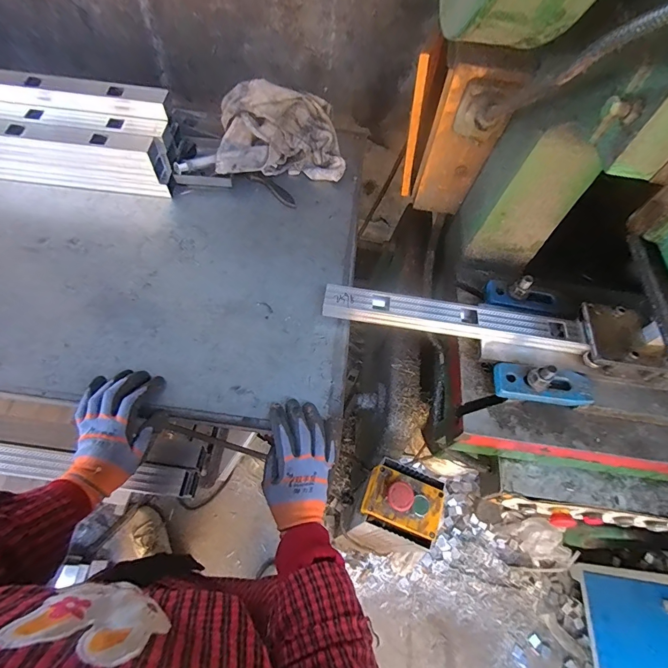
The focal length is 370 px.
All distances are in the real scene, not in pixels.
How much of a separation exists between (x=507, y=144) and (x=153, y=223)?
2.006 ft

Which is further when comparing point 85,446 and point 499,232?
point 499,232

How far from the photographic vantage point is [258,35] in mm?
1208

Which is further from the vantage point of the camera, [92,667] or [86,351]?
[86,351]

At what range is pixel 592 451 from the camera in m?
0.548

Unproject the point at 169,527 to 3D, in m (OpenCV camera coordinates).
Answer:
(-0.523, 0.614, 1.185)

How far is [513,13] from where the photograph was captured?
0.366 meters

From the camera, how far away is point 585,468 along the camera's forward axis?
2.024ft

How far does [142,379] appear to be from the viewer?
514 millimetres

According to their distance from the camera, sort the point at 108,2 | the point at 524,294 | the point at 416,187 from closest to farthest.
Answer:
the point at 524,294 < the point at 416,187 < the point at 108,2

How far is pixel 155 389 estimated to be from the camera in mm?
521

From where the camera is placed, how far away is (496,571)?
1.182 m

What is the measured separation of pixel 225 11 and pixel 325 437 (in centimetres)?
134.4

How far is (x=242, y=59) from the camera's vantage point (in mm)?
1274

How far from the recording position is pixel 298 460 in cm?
48.0

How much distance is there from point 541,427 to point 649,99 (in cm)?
41.3

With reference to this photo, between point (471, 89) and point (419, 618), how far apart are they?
135.3cm

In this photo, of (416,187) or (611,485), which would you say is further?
(416,187)

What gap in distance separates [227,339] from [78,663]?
409 mm

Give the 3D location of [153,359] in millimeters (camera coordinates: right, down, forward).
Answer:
(-263, 37, 545)

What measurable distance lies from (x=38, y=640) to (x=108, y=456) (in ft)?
0.957

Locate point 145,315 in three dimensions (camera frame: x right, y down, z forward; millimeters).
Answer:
(-290, -28, 574)

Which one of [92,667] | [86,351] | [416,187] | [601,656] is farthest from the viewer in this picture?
[601,656]
